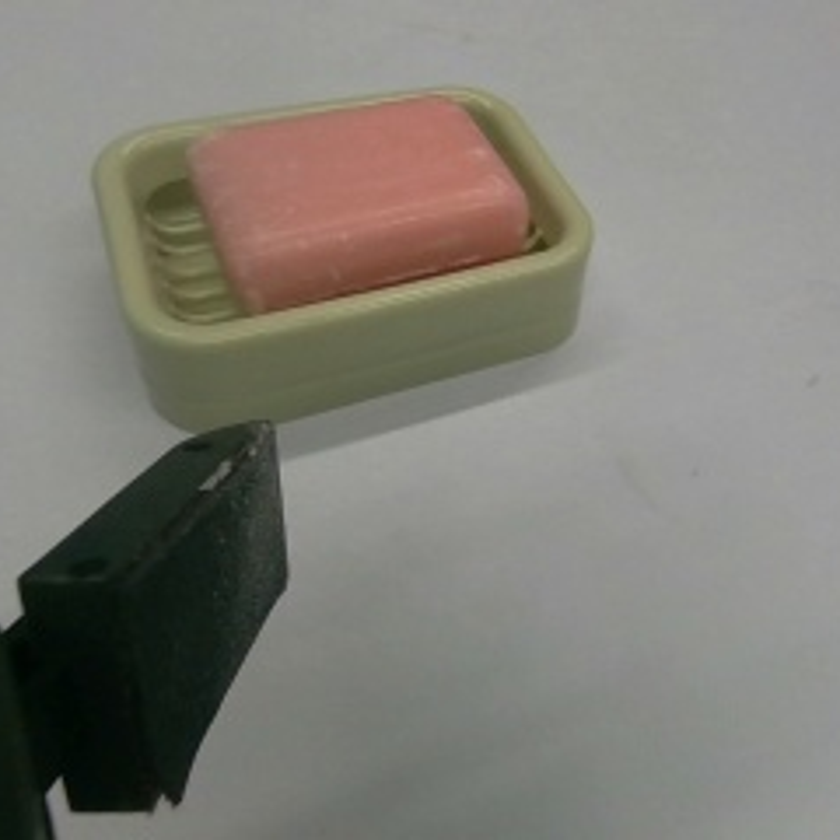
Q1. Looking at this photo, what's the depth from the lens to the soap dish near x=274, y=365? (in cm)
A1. 18.1

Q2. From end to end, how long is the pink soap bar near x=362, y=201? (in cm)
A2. 7.3

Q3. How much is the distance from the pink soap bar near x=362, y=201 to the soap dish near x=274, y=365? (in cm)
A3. 4.5

